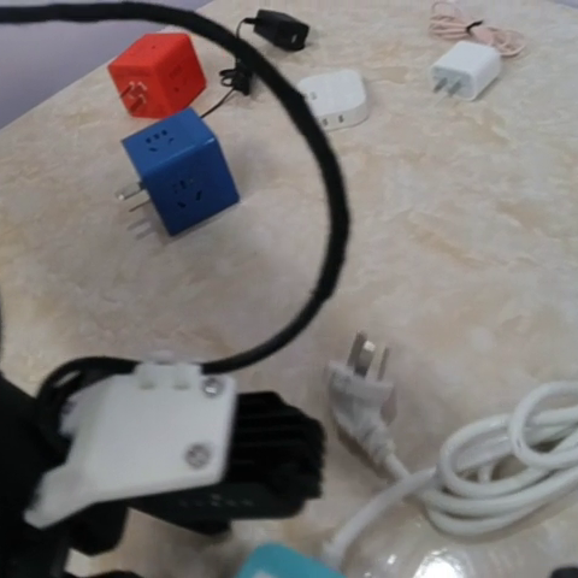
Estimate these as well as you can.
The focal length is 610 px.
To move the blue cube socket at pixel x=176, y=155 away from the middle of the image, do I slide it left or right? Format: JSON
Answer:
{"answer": "left"}
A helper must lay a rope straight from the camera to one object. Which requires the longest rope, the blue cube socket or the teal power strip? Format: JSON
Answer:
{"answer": "the blue cube socket"}
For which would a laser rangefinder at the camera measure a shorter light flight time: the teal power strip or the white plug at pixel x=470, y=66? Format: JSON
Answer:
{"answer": "the teal power strip"}
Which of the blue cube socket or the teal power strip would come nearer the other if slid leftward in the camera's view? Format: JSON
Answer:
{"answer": "the teal power strip"}
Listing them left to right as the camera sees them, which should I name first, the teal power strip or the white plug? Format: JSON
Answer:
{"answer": "the teal power strip"}
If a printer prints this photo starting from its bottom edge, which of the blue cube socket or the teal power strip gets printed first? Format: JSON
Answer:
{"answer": "the teal power strip"}
